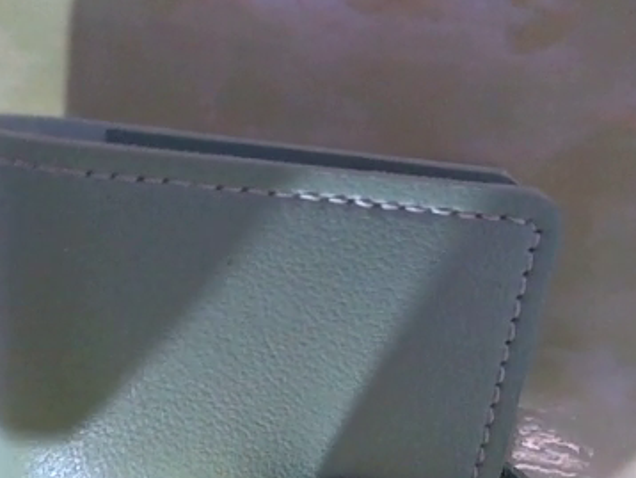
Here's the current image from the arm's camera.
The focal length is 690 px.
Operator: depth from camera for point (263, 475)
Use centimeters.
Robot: 8.8
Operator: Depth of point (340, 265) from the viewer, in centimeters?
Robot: 8.2
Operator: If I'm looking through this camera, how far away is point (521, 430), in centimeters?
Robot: 10.4
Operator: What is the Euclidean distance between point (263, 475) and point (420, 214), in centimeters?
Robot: 3.9
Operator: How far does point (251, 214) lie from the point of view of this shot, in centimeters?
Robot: 8.1
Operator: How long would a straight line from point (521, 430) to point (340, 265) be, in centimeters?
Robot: 4.4
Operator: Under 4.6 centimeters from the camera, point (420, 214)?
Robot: No
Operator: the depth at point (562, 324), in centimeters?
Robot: 9.9
